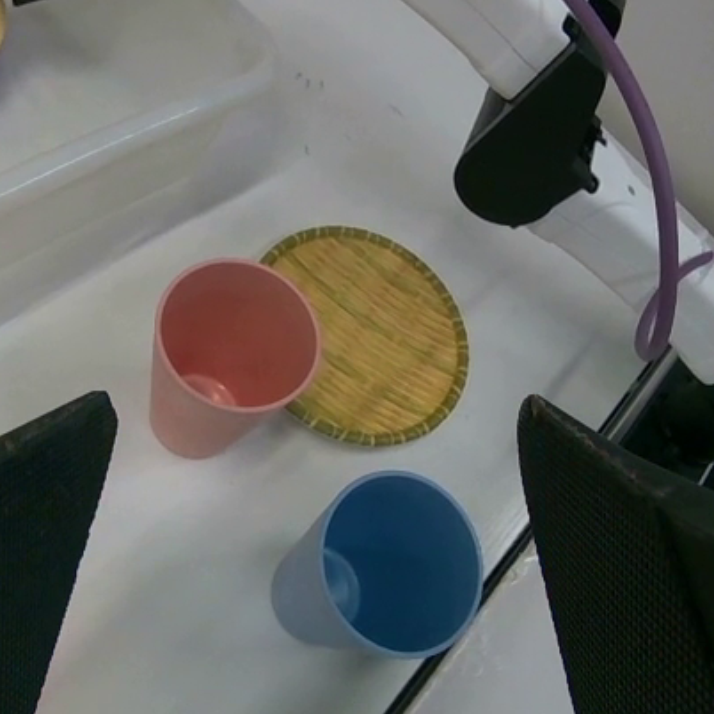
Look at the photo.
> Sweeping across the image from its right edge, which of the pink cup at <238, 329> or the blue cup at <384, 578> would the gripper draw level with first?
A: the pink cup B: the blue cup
B
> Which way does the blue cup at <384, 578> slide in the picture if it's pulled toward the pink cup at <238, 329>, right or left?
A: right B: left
B
